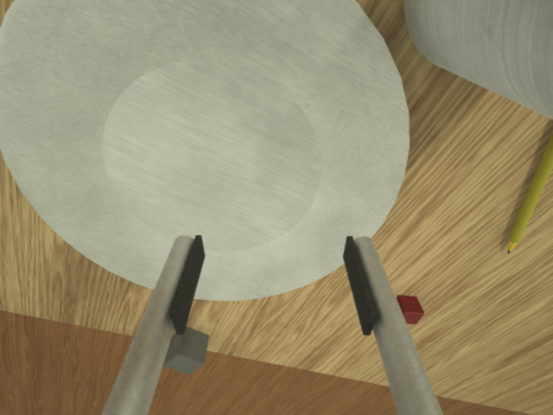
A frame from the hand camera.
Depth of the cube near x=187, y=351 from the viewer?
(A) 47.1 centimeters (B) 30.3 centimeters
B

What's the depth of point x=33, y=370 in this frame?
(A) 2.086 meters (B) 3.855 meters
A

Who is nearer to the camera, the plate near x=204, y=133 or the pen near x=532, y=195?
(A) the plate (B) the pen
A

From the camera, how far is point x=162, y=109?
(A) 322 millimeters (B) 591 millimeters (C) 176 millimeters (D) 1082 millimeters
C

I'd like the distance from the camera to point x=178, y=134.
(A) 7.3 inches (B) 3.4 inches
A

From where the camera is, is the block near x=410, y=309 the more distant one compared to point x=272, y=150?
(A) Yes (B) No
A

